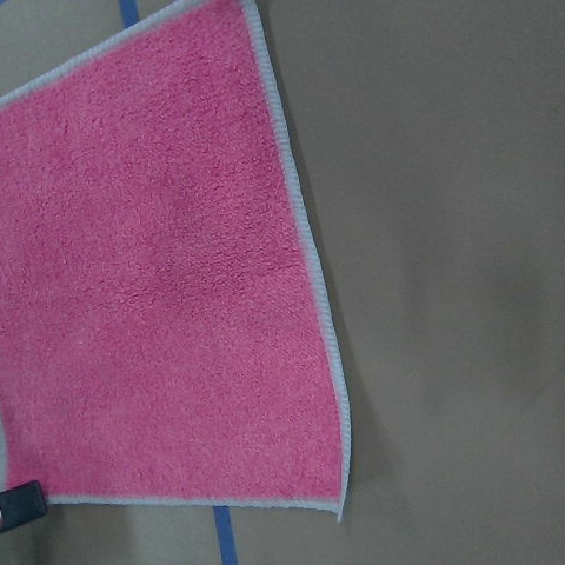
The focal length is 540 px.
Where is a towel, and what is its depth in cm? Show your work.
Position in the image: (120, 200)
Edge pixels: (91, 48), (183, 503)
Size in pixels = sqrt((183 - 91)^2 + (503 - 48)^2) = 464 px
Physical size ≈ 24.5 cm
Depth = focal length * physical size / size in pixels = 540 * 24.5 / 464 = 28.5 cm
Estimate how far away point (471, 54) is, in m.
0.202
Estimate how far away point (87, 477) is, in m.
0.325
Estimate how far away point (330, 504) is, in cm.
25.4
